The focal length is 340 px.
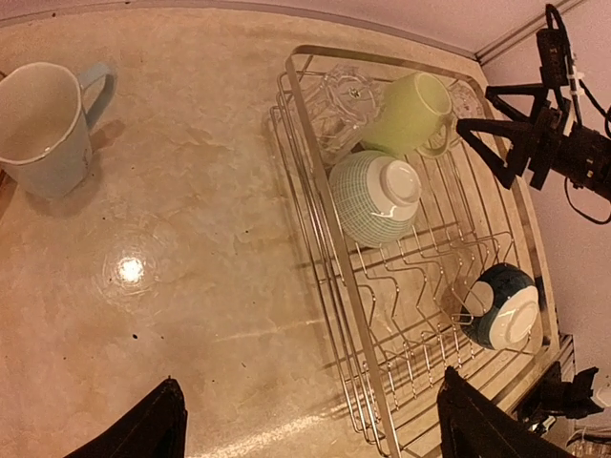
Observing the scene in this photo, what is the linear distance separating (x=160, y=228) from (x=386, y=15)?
1.764ft

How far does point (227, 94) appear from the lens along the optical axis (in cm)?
35.7

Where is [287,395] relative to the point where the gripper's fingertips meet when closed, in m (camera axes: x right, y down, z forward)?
(-0.020, 0.117, 0.220)

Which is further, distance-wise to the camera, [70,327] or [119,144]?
[119,144]

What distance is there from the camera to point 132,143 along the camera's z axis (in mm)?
300

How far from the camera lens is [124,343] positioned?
25.9cm

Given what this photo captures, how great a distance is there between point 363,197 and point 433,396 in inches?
11.40

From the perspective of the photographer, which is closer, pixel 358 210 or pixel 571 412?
pixel 358 210

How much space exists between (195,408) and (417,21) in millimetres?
720

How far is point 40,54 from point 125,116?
148 millimetres

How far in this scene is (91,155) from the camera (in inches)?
10.26

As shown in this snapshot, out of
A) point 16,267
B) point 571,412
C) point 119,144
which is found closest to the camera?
point 16,267

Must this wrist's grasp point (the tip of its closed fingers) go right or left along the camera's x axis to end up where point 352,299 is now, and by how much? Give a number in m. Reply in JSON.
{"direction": "right", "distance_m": 0.034}

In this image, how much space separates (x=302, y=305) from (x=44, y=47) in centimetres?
42.3

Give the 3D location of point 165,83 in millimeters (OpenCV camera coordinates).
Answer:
(-156, -162, 327)

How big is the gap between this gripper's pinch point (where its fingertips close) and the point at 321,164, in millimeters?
193

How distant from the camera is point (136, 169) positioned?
0.297 meters

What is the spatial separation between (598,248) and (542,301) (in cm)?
37.1

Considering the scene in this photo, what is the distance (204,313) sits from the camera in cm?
29.9

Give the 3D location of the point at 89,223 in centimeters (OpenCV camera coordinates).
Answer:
(-20.0, -0.5, 26.7)

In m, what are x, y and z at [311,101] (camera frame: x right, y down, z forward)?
(0.005, -0.118, 0.298)

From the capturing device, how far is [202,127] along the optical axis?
337 mm

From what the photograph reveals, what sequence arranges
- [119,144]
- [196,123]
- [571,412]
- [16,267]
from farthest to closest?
[571,412] → [196,123] → [119,144] → [16,267]

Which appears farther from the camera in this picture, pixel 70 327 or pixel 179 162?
pixel 179 162

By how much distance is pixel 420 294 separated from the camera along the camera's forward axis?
41.7 centimetres

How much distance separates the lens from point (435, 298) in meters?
0.428

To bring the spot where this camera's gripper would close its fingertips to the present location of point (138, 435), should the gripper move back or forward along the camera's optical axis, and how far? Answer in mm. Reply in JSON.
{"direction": "back", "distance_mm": 30}
